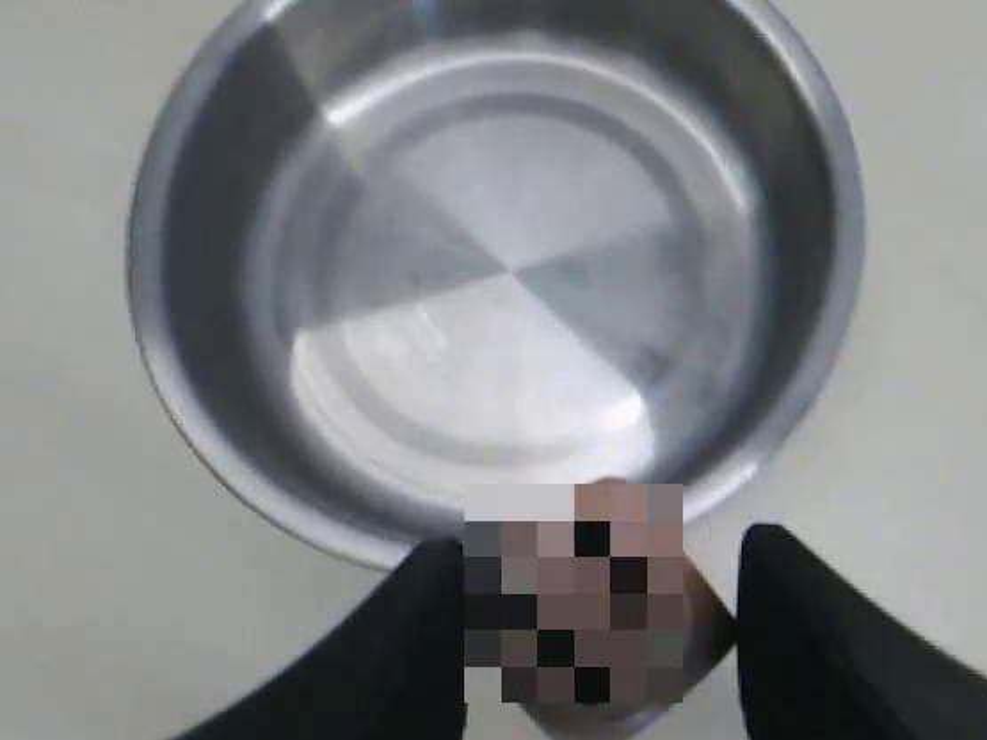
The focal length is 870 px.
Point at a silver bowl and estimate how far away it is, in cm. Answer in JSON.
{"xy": [500, 267], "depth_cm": 26.0}
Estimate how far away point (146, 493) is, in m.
0.25
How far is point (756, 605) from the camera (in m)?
0.11
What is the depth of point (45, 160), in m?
0.27
